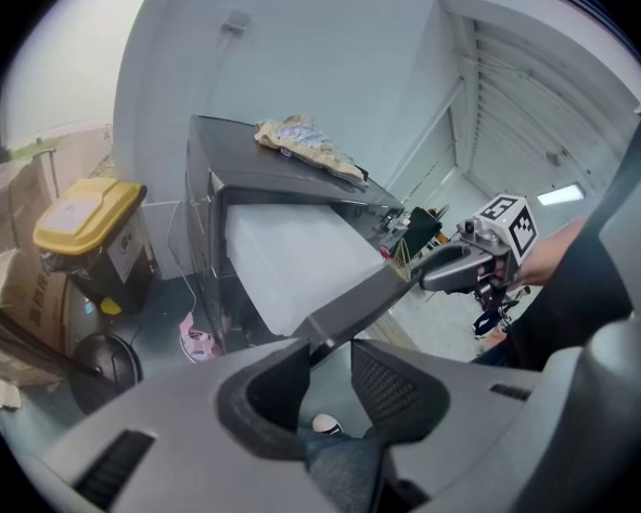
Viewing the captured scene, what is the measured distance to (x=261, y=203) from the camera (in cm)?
18.1

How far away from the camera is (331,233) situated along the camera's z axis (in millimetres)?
199

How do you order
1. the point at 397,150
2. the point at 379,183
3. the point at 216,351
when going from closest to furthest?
the point at 216,351 → the point at 397,150 → the point at 379,183

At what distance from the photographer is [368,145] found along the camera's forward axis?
46.29 inches

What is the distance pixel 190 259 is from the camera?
772mm

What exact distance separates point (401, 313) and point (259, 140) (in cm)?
237.2

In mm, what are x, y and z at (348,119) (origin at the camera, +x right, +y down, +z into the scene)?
(177, -907, 888)

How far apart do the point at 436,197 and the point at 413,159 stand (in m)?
2.937

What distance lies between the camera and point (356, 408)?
0.738 metres

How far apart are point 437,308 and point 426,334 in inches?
30.79

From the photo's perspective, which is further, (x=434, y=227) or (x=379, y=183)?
(x=434, y=227)

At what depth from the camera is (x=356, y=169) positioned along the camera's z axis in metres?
0.356

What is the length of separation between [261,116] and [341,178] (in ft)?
2.108

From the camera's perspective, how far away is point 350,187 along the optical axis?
345mm

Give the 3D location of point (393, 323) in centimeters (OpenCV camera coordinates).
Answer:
(89.2, 83.1, 180.8)

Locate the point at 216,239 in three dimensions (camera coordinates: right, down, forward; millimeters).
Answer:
(-127, -22, 181)

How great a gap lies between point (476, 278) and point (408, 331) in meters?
2.170

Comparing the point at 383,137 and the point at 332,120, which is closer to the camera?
the point at 332,120

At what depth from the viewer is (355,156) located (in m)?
1.200

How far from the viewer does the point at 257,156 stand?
23.5 centimetres

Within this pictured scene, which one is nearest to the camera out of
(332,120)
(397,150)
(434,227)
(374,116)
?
(332,120)

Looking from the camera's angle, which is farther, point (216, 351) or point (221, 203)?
point (216, 351)

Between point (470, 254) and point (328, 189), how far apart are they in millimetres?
237
